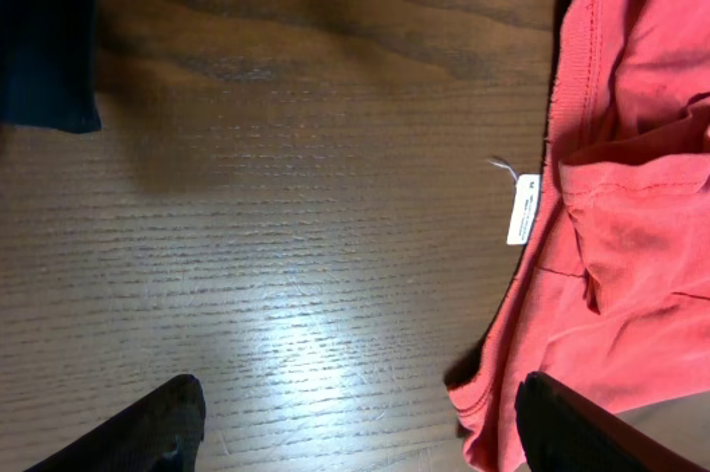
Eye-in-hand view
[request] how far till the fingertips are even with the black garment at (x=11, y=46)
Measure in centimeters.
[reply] 3.9 centimeters
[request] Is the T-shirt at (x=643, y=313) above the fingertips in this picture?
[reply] Yep
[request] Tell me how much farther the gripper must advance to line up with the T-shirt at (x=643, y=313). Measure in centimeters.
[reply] 12.4 centimeters
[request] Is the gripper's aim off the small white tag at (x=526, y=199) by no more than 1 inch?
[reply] Nope
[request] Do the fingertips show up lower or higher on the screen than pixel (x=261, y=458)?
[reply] Higher
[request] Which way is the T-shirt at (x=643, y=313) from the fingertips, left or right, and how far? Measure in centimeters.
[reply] Right by 15.4 centimeters
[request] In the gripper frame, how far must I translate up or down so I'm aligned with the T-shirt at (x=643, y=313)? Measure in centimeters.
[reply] Down by 6.7 centimeters
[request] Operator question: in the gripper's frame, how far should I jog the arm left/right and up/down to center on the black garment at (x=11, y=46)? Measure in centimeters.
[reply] Left by 8.1 centimeters / up by 6.9 centimeters
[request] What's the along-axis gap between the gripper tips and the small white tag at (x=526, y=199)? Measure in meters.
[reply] 0.112 meters
